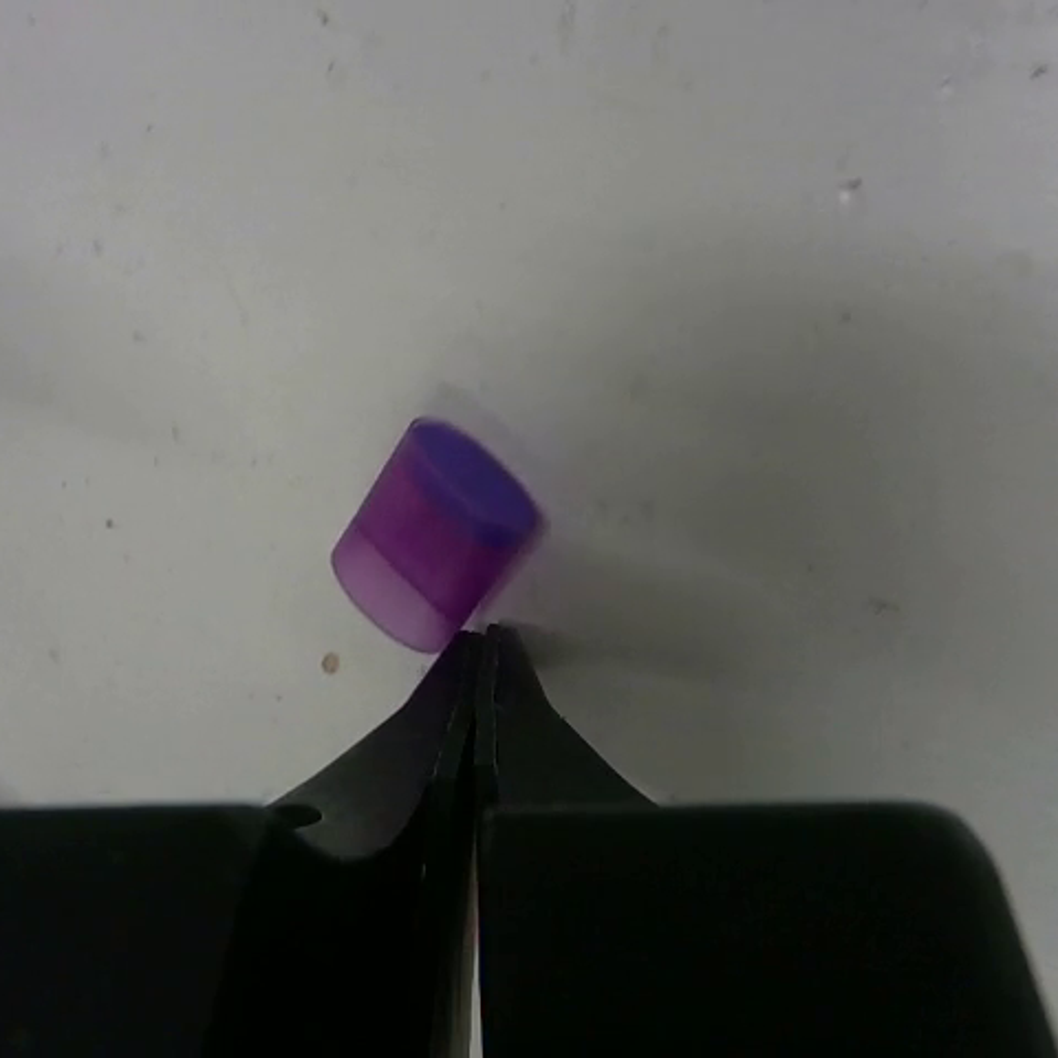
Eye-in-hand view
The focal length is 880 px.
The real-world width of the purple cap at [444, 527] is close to 2.6 cm.
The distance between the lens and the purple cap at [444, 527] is 13.6 cm.
